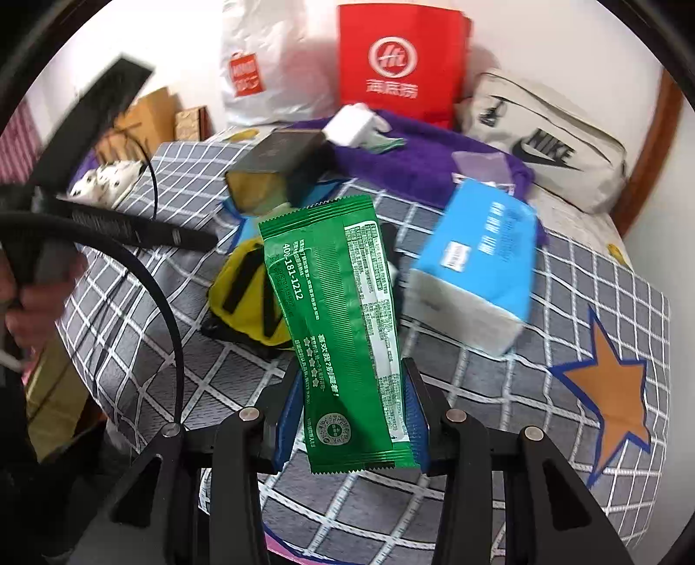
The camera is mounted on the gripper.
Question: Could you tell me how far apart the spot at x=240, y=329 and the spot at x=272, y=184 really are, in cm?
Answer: 14.7 cm

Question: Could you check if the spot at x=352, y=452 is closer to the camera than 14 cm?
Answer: yes

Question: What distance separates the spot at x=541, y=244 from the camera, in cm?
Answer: 26.0 cm

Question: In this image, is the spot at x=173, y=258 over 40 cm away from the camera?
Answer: no

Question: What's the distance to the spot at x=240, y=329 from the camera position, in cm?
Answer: 18.8 cm

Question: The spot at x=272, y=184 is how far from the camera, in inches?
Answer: 9.6 in

